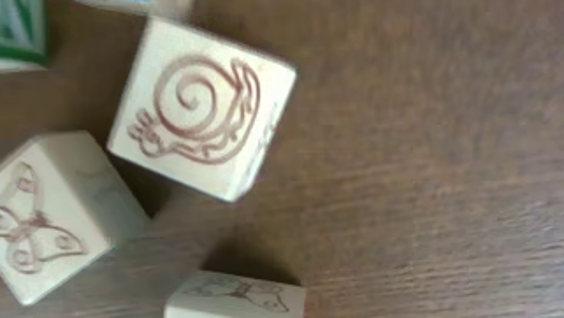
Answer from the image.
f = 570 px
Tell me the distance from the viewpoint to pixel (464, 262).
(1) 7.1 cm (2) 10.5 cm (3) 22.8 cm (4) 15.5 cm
4
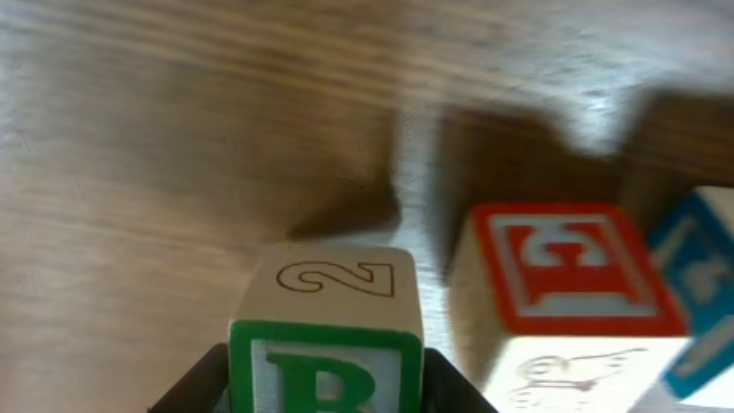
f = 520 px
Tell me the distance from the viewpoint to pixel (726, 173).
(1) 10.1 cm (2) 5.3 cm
1
